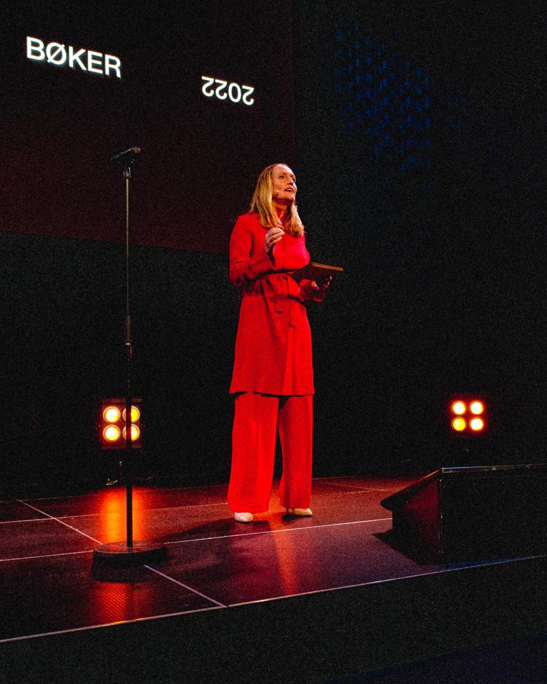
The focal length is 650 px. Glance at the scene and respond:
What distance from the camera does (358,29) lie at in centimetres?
455

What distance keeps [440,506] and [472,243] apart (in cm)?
329

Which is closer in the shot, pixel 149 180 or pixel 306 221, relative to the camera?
pixel 149 180

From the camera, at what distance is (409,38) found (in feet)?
15.4

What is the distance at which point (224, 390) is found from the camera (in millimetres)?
4055

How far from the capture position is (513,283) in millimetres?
4641

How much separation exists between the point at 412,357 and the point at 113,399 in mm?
2154

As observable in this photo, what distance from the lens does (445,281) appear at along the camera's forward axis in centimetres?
463

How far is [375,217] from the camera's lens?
4.54 metres

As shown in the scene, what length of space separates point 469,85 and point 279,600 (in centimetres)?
447

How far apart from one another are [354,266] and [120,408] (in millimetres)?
1956

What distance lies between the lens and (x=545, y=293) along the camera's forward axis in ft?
15.0

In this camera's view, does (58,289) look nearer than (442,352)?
Yes

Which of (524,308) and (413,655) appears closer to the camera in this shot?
(413,655)

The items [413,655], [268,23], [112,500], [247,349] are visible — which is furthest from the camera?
[268,23]

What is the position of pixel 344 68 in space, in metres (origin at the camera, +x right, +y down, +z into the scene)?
(0.50, -1.92, 4.54)

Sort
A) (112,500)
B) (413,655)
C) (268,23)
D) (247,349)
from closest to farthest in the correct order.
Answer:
(413,655)
(247,349)
(112,500)
(268,23)

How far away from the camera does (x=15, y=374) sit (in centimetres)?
356

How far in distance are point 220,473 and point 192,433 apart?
0.32m

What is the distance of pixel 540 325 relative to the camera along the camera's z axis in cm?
456

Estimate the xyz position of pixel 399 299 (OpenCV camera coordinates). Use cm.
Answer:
(89, -30, 455)

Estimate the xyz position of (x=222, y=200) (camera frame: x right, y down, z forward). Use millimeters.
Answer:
(-304, -845, 3848)

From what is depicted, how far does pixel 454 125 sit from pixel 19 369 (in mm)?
3479
